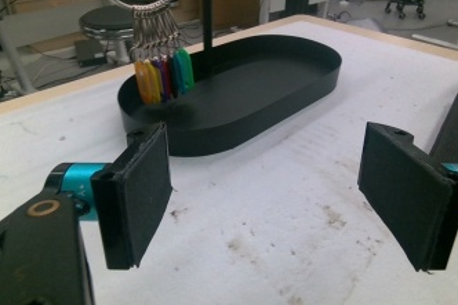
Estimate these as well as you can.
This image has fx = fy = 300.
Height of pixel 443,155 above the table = 1.7 centimeters
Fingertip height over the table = 10.3 centimeters
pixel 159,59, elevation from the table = 6.2 centimeters
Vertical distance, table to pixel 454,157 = 1.7 centimeters
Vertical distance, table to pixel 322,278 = 0.0 centimeters
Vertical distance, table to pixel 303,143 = 0.0 centimeters
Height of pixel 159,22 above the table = 9.3 centimeters
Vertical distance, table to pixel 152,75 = 4.9 centimeters
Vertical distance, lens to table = 17.6 centimeters
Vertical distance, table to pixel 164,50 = 6.8 centimeters
